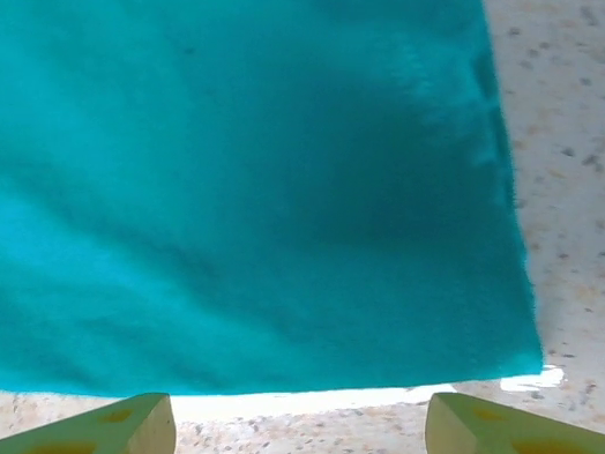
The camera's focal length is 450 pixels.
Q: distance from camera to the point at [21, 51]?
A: 0.147 m
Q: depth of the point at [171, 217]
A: 0.143 m
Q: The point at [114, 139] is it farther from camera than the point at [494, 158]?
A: Yes
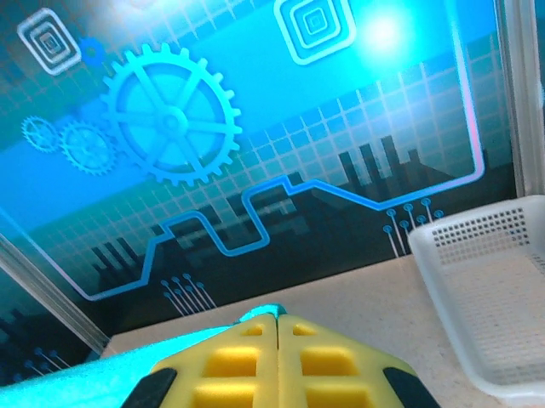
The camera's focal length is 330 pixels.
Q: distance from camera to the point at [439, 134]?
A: 0.622 m
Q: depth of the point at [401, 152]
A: 0.649 m
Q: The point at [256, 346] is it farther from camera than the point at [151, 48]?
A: No
